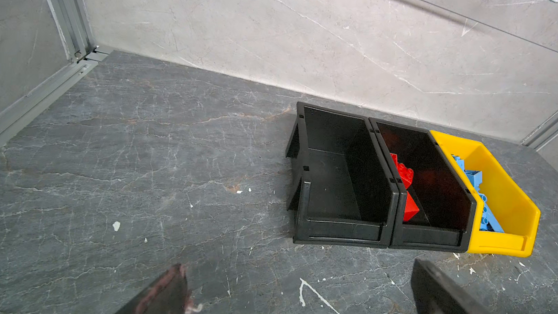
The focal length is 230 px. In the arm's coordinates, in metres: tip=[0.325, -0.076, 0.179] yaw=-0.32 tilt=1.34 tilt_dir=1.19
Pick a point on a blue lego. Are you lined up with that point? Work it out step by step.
Blue lego: pixel (489, 224)
Spot straight below the gripper: below the picture
Offset right in the picture: about 0.337 m
Offset up in the picture: about 0.159 m
Picture right, in the arm's axes = (cos(yaw), sin(yaw)) = (cos(-0.32), sin(-0.32)) = (0.949, -0.315)
Picture up, in the arm's axes = (-sin(yaw), cos(yaw)) = (0.315, 0.949)
Move = offset right * picture right + offset up * picture up = 0.337 * (0.949, -0.315) + 0.159 * (0.315, 0.949) = (0.370, 0.045) m
Goal = tip + move = (0.325, -0.076) + (0.370, 0.045) = (0.695, -0.031) m
Distance to move = sqrt(0.370^2 + 0.045^2) = 0.373 m
Lined up (within 0.02 m)? 0.373 >= 0.02, so no
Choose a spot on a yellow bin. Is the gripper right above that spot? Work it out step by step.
Yellow bin: pixel (514, 210)
Spot straight below the gripper: below the picture
Offset right in the picture: about 0.374 m
Offset up in the picture: about 0.175 m
Picture right, in the arm's axes = (cos(yaw), sin(yaw)) = (cos(-0.32), sin(-0.32)) = (0.949, -0.315)
Picture up, in the arm's axes = (-sin(yaw), cos(yaw)) = (0.315, 0.949)
Move = offset right * picture right + offset up * picture up = 0.374 * (0.949, -0.315) + 0.175 * (0.315, 0.949) = (0.410, 0.048) m
Goal = tip + move = (0.325, -0.076) + (0.410, 0.048) = (0.735, -0.028) m
Distance to move = sqrt(0.410^2 + 0.048^2) = 0.413 m
Lined up (within 0.02 m)? 0.413 >= 0.02, so no
